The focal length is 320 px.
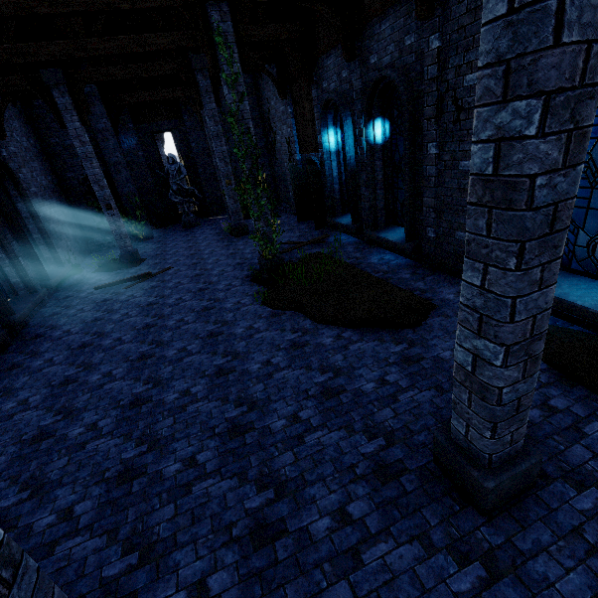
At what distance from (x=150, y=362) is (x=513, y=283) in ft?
21.4

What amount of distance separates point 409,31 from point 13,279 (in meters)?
12.6

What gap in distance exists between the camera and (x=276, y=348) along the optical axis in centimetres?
632

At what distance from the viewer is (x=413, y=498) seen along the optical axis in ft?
11.1

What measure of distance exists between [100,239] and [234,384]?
15926 mm

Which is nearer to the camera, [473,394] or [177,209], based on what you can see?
[473,394]

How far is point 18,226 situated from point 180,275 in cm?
523

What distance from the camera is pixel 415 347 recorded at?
5.64 metres

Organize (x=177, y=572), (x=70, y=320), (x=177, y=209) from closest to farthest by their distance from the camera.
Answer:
1. (x=177, y=572)
2. (x=70, y=320)
3. (x=177, y=209)

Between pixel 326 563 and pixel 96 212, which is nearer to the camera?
pixel 326 563

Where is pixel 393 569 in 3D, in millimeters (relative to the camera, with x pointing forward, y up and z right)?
(2868, -2452, 861)

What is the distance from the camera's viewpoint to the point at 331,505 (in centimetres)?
346

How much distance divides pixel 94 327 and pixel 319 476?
7656 millimetres

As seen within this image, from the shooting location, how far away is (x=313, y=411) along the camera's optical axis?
4.69m

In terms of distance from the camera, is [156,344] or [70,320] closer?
[156,344]

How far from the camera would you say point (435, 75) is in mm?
6533

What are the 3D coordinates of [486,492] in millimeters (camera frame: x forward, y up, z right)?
(2934, -1793, 1740)

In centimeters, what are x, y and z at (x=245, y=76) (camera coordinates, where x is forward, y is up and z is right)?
(1701, 1184, -283)

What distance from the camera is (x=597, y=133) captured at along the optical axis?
186 inches

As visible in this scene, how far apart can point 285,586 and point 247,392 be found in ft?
8.94

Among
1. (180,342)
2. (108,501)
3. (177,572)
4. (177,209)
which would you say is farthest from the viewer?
(177,209)

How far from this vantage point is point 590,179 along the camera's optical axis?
498 centimetres

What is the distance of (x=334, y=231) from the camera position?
43.3ft
